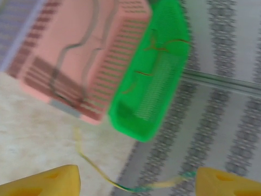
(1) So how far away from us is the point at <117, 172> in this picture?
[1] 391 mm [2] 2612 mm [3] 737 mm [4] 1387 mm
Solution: 3
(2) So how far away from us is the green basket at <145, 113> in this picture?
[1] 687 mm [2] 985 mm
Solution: 1
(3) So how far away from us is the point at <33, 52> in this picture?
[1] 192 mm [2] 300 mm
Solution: 2
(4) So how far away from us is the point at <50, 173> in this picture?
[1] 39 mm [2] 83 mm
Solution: 2
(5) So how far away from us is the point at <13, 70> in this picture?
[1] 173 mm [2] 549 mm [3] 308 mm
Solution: 3
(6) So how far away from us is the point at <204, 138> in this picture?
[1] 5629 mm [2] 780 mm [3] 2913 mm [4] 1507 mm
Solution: 2
